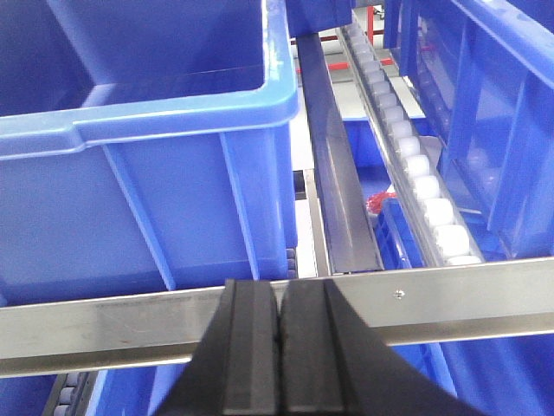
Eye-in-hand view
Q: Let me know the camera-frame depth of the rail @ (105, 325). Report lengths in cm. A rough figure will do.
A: 33 cm
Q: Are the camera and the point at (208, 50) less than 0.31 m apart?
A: No
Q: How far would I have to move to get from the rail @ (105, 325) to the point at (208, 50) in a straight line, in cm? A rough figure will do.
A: 46 cm
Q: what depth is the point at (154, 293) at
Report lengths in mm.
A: 318 mm
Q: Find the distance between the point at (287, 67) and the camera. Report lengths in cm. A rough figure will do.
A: 26 cm
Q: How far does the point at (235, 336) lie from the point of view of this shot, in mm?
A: 89 mm
